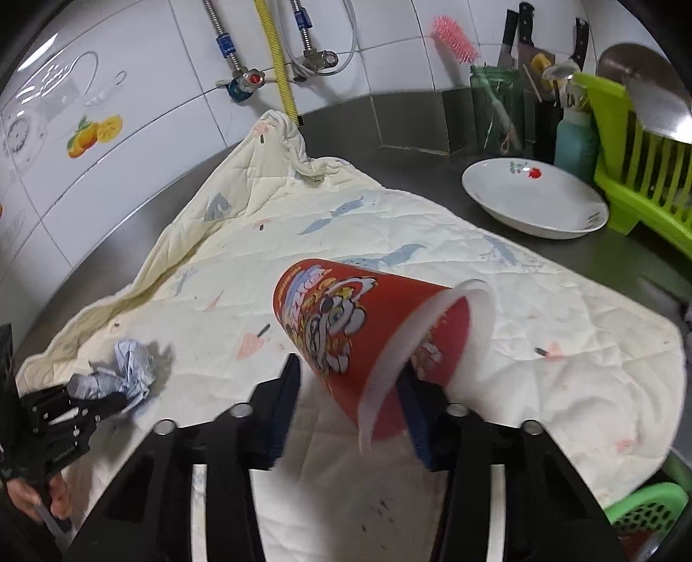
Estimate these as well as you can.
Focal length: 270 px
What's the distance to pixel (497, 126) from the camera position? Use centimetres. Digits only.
34

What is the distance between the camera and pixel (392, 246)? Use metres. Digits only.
0.24

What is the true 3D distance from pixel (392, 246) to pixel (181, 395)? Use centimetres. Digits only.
23

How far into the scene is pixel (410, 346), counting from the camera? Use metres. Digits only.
0.08

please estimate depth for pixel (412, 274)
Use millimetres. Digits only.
210

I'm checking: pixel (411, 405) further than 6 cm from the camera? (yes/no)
Yes.

